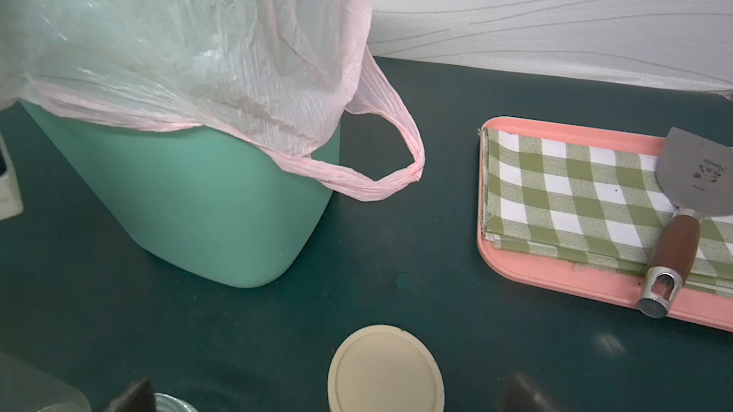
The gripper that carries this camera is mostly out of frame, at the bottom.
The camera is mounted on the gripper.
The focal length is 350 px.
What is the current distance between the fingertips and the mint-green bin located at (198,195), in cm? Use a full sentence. The mint-green bin located at (198,195) lies roughly 16.2cm from the fingertips.
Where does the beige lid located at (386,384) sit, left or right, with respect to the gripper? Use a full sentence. With the gripper as reference, the beige lid located at (386,384) sits to the right.
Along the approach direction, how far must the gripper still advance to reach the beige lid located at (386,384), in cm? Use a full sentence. Looking down the gripper's axis, the fingertips are behind the beige lid located at (386,384) by 10.4cm.
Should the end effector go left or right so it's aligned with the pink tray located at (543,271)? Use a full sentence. With the gripper as reference, the pink tray located at (543,271) sits to the right.
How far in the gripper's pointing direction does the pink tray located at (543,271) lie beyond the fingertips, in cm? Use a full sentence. Along the gripper's pointing direction, the pink tray located at (543,271) lies ahead of the fingertips by 19.0cm.
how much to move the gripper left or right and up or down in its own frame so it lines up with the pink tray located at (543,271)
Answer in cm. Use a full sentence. Aligning the claw with the pink tray located at (543,271) in the gripper frame takes 19.1cm right and 10.6cm down.
